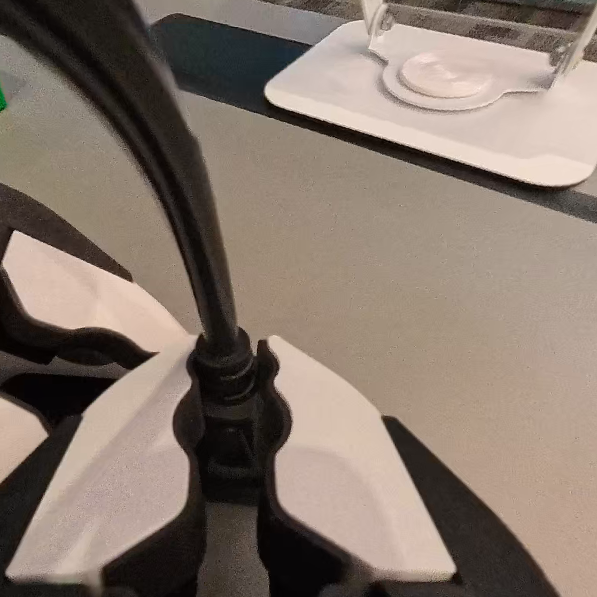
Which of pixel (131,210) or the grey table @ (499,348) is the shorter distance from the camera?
the grey table @ (499,348)
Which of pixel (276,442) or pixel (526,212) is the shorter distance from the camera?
pixel (276,442)
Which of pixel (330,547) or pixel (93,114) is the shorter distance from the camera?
pixel (330,547)
